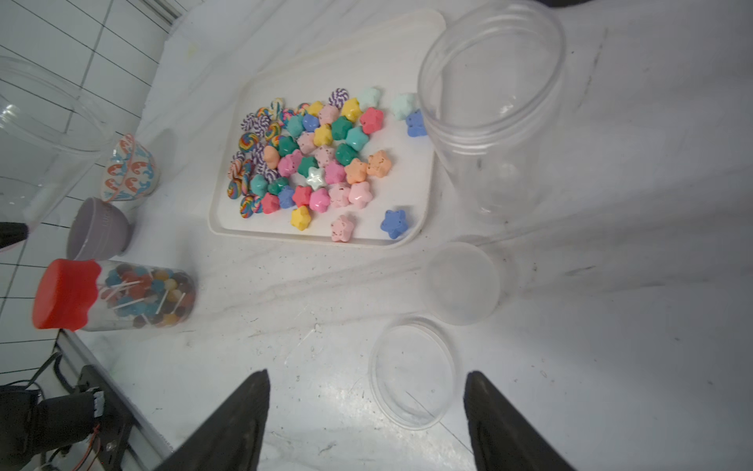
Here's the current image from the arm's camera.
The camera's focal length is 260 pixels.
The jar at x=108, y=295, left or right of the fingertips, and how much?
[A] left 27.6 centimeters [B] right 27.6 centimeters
[A]
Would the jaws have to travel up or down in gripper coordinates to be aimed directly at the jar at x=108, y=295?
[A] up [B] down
[B]
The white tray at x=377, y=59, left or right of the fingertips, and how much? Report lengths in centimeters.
right 1.0 centimeters
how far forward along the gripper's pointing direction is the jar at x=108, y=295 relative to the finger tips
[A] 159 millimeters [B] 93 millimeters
[A]
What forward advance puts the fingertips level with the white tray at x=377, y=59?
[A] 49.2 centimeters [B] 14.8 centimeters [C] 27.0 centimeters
[C]
